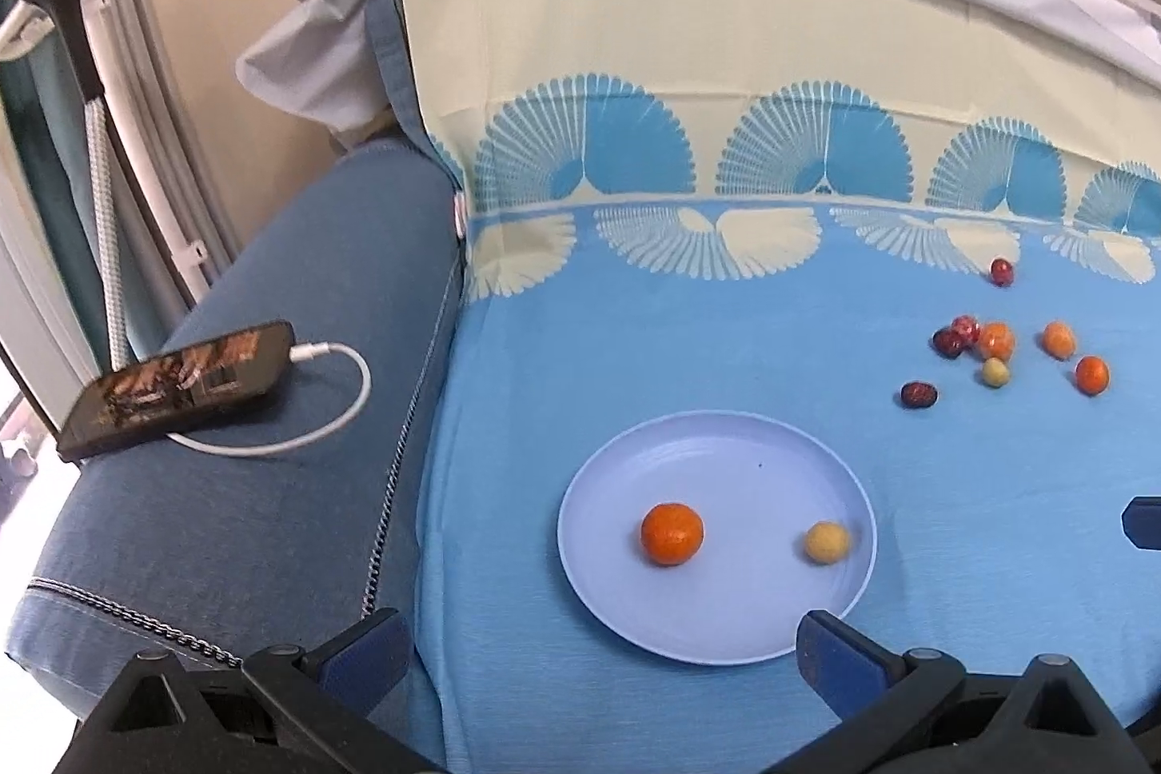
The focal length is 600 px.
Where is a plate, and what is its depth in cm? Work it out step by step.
Position in the image: (755, 476)
Opposite edges: (557, 538), (875, 538)
Apparent size = 875 − 557 = 318 px
True size ≈ 19.9 cm
Depth = focal length × true size ÷ apparent size = 600 × 19.9 ÷ 318 = 37.5 cm
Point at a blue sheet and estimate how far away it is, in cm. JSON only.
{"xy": [999, 497], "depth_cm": 37.2}
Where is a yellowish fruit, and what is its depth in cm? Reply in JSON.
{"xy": [826, 544], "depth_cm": 34.5}
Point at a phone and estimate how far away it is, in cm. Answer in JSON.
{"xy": [177, 389], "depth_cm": 26.8}
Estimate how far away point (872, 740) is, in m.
0.07
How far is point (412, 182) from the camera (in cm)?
56.4
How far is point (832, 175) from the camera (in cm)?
65.4
